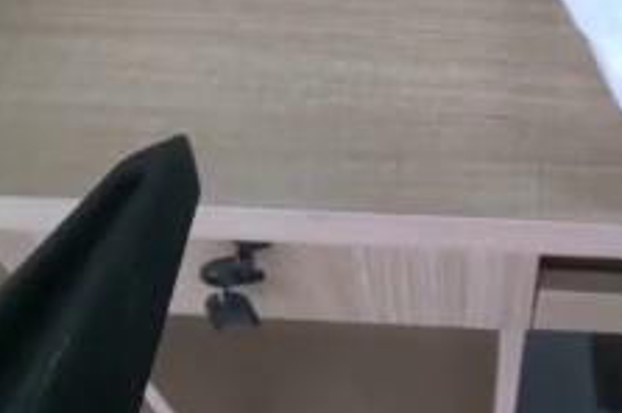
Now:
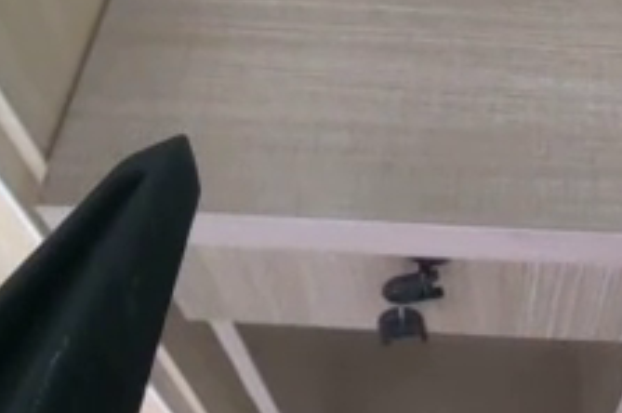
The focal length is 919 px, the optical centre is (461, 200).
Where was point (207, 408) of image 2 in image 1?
hidden
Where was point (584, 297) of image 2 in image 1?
[416, 281]
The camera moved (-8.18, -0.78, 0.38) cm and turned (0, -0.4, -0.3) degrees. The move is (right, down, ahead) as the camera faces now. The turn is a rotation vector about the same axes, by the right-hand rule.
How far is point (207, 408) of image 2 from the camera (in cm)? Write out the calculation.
Same point in image 1: hidden, so can't triangulate
Estimated depth: about 66.7 cm
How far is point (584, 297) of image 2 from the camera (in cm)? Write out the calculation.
Same point in image 1: (416, 281)
Lens distortion: small
With the camera's turn undone = (416, 281) rotated by (0, 0.4, 0.3) degrees = (422, 281)
Disparity in x = 422 - 584 = -162 px
Pixels from centre = 422 - 461 = -39 px
Depth = (focal length * move right - pixels from centre * move ahead) / disparity = (919 * (-8.18) - (-39) * 0.38) / (-162) = (-7517.42 - (-14.82)) / (-162) = -7502.6 / (-162) = 46.3 cm
